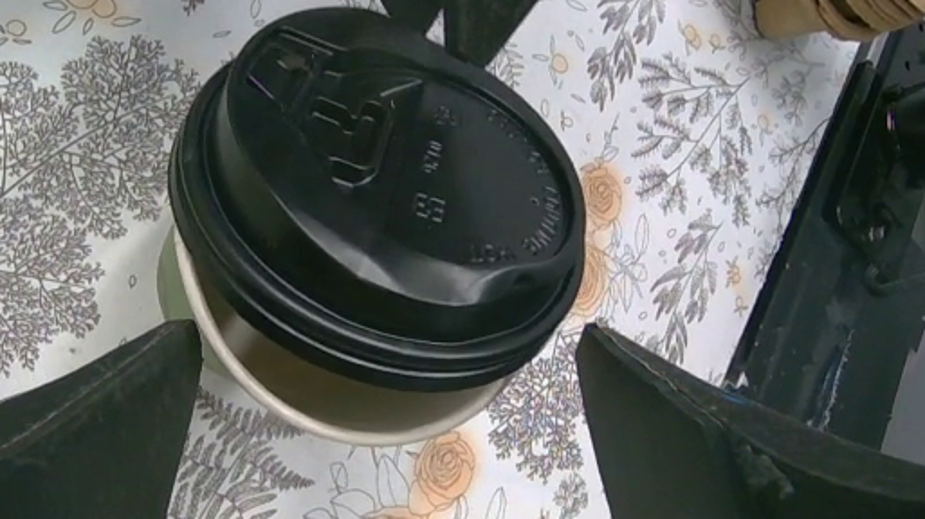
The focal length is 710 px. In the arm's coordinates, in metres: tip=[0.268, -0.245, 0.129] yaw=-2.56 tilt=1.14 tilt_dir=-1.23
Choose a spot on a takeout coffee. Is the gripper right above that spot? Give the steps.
Takeout coffee: at (370, 256)
Spot straight below the gripper: (388, 340)
Gap right in the picture ≈ -0.018 m
Gap up in the picture ≈ 0.012 m
Picture right, in the arm's axes = (cos(yaw), sin(yaw)) = (cos(-2.56), sin(-2.56)) = (-0.836, -0.549)
Picture up, in the arm's axes = (-sin(yaw), cos(yaw)) = (0.549, -0.836)
Move = gap right · picture right + gap up · picture up = -0.018 · (-0.836, -0.549) + 0.012 · (0.549, -0.836) = (0.022, 0.000) m
Target = tip + move = (0.268, -0.245) + (0.022, 0.000) = (0.290, -0.245) m
Length of the move = √(0.022² + 0.000²) = 0.022 m
Lined up (within 0.02 m)? 0.022 ≥ 0.02, so no
